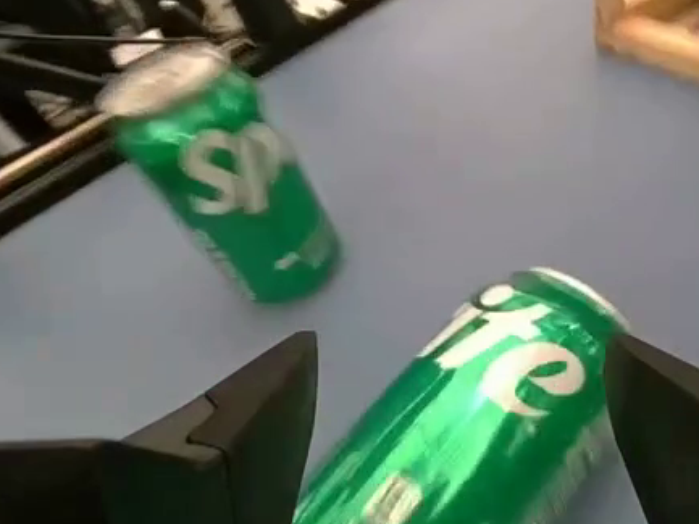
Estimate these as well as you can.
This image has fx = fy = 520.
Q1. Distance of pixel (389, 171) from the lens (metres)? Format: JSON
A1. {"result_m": 0.367}

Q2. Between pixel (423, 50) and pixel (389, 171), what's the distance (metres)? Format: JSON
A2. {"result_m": 0.180}

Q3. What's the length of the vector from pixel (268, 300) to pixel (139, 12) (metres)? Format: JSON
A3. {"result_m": 0.416}

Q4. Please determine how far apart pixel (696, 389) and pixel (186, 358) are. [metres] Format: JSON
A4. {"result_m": 0.276}

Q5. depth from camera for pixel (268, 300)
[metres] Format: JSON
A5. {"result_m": 0.295}

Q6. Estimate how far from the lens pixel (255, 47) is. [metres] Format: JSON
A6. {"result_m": 0.542}

